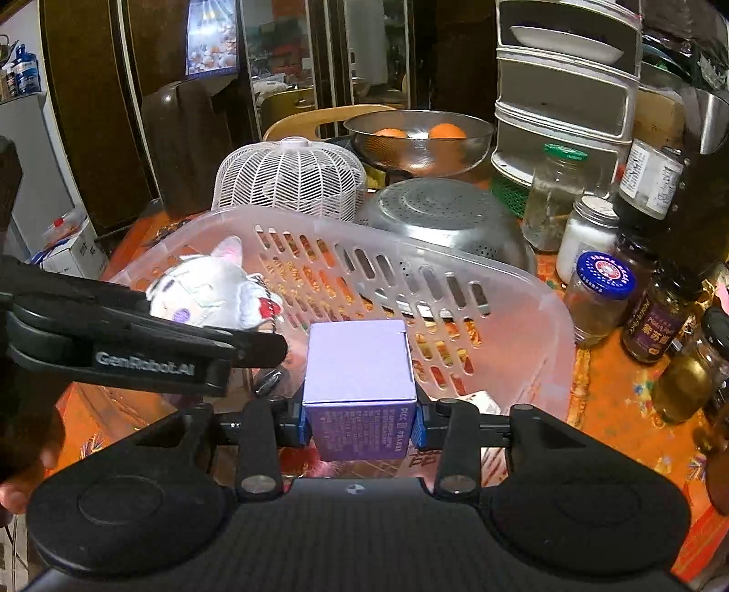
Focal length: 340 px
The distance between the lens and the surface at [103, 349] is 81 millimetres.
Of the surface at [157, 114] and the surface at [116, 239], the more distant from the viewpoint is the surface at [116, 239].
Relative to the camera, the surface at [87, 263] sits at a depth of 939 millimetres.
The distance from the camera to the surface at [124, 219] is 1007 millimetres.
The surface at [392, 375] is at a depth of 105 millimetres.
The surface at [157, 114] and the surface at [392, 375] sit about 625 millimetres from each other.
